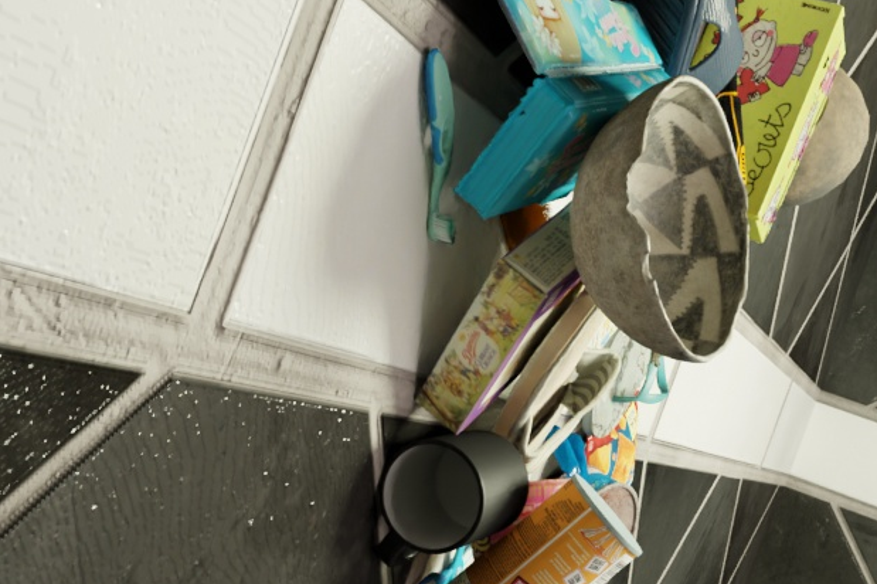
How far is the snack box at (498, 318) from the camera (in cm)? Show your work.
Opposite edges: (567, 206), (423, 408)
True size ≈ 17.2 cm
Size in the image = √((567 - 423)² + (408 - 206)²) = 248 px
Focal length ≈ 1300 px
Distance = focal length × true size / size in the image = 1300 × 17.2 / 248 = 90.2 cm
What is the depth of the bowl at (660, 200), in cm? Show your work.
Opposite edges: (665, 80), (687, 362)
True size ≈ 18.0 cm
Size in the image = √((687 - 665)² + (362 - 80)²) = 283 px
Distance = focal length × true size / size in the image = 1300 × 18.0 / 283 = 82.7 cm
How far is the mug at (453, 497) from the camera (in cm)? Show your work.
Opposite edges: (378, 497), (526, 497)
True size ≈ 10.5 cm
Size in the image = 526 - 378 = 148 px
Distance = focal length × true size / size in the image = 1300 × 10.5 / 148 = 92.2 cm
